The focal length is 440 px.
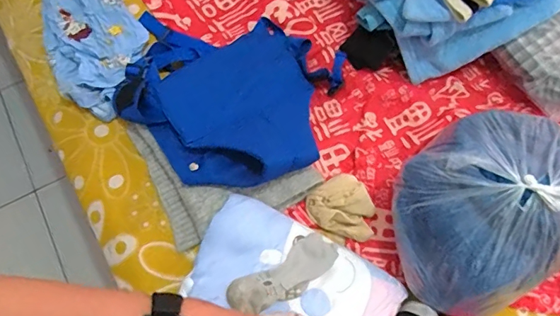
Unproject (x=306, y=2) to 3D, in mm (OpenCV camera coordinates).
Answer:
(50, -291, 829)

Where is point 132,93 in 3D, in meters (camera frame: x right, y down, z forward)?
(-0.238, -0.103, 0.714)

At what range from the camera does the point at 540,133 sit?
551 millimetres

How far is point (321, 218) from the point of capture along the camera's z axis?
670 millimetres

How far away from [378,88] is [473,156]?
0.857 ft

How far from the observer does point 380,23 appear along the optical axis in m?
0.718

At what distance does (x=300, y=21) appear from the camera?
0.799 meters

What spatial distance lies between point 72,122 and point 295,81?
15.30 inches

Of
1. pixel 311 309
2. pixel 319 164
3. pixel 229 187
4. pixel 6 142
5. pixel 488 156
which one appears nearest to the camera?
pixel 488 156

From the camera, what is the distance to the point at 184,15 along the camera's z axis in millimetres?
828

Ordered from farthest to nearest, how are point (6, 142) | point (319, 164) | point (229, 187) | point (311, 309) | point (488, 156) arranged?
1. point (6, 142)
2. point (319, 164)
3. point (229, 187)
4. point (311, 309)
5. point (488, 156)

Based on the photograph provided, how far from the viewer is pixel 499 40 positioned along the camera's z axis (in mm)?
696

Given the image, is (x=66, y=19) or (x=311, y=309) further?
(x=66, y=19)

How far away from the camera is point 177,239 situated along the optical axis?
67.3 cm

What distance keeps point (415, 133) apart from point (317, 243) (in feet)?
0.855

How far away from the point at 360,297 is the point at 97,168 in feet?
1.516

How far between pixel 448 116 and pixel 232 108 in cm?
35.3

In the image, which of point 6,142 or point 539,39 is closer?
point 539,39

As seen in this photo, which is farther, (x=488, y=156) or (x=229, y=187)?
(x=229, y=187)

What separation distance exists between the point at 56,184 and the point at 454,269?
3.766ft

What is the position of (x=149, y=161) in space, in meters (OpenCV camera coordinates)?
(-0.209, 0.006, 0.710)

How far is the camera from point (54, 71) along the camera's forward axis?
2.551 feet

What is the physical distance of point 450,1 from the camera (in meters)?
0.635
